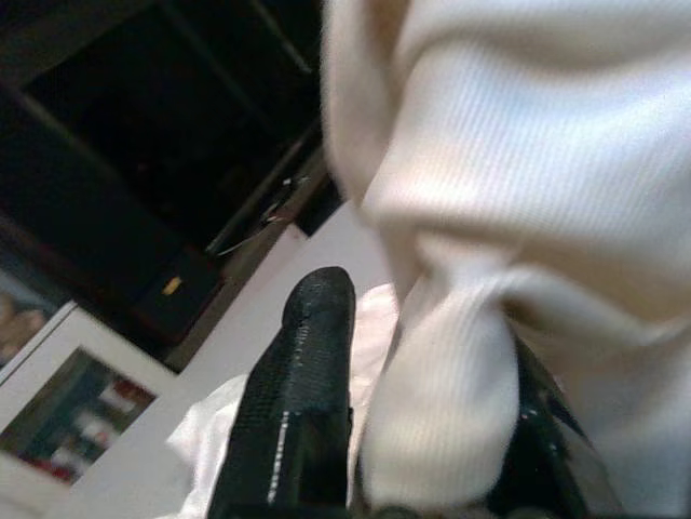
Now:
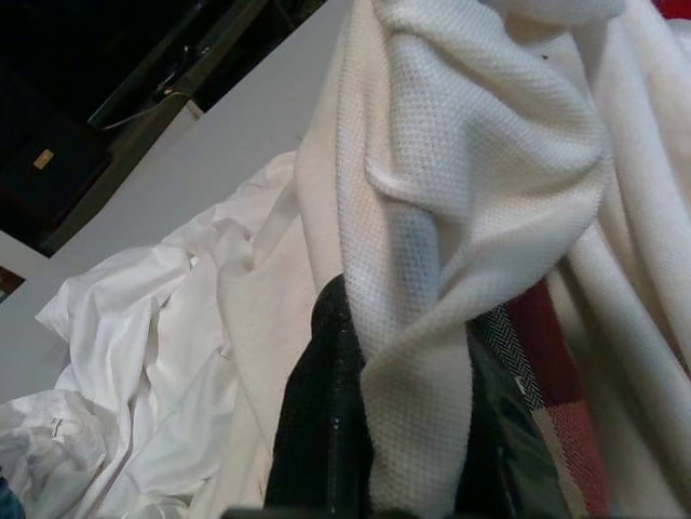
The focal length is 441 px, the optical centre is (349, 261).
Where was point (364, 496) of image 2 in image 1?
on the gripper
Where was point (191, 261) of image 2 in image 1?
hidden
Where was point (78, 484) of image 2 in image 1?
out of view
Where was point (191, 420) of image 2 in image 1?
out of view
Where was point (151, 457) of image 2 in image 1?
out of view
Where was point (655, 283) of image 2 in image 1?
out of view
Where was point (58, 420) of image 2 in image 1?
out of view
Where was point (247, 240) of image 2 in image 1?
hidden
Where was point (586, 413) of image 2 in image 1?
out of view
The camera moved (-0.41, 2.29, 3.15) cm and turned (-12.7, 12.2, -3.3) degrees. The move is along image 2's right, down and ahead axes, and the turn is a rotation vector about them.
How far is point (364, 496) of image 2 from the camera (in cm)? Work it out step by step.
In image 1: it moves with the camera, so can't triangulate
Depth by eye ≈ 5.9 cm
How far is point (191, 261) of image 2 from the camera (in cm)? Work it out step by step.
In image 1: hidden, so can't triangulate
Depth by eye ≈ 35.6 cm
